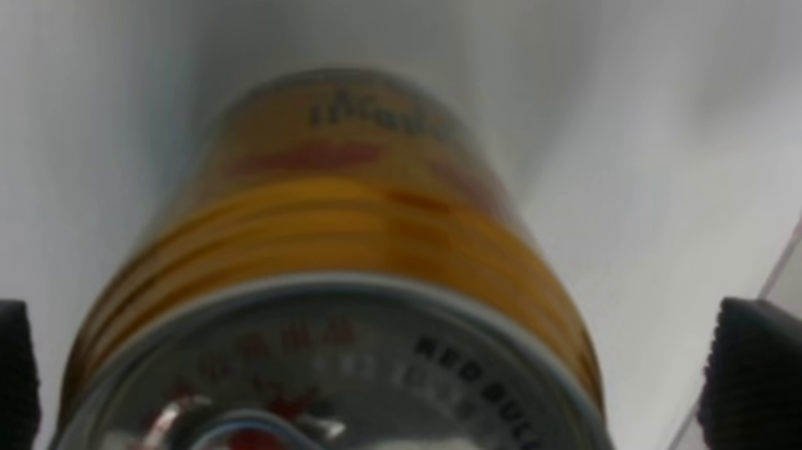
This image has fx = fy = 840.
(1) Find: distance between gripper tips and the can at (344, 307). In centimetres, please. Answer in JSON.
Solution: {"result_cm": 3.3}
